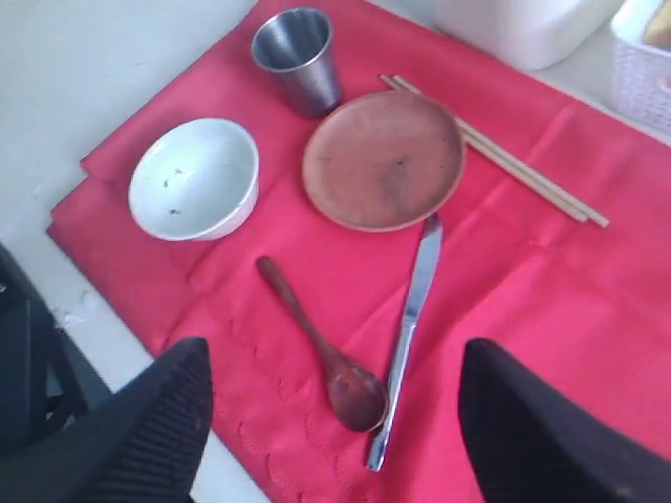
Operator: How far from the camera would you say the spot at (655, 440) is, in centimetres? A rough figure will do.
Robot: Somewhere near 33 centimetres.
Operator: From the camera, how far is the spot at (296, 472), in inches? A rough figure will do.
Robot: It's 15 inches away.
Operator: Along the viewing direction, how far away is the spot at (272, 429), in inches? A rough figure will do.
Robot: The spot at (272, 429) sits about 16 inches away.
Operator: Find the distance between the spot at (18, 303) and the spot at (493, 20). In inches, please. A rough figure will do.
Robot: Roughly 20 inches in a straight line.
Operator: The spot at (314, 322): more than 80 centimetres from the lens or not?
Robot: nope
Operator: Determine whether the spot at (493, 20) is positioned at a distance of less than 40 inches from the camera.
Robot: yep
